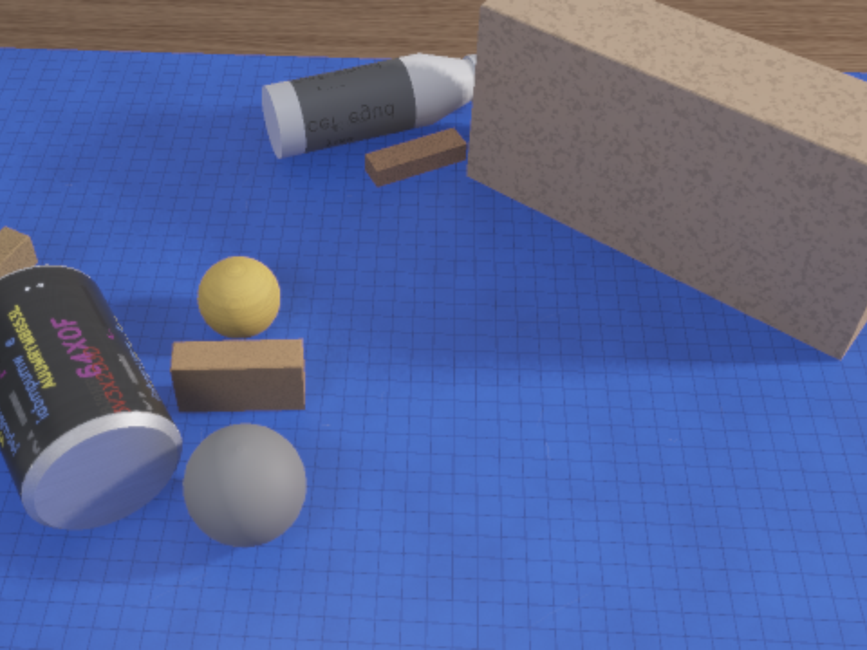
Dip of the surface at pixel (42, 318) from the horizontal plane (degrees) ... 3
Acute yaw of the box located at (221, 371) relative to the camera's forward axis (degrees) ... 84
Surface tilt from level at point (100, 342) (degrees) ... 35
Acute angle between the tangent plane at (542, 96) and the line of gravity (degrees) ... 0
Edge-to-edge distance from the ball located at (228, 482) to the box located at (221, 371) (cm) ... 3.5
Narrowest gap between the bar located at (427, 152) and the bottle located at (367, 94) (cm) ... 1.0
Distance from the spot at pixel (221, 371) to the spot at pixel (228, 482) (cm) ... 7.9
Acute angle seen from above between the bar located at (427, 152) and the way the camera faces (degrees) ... 61
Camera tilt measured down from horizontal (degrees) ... 48
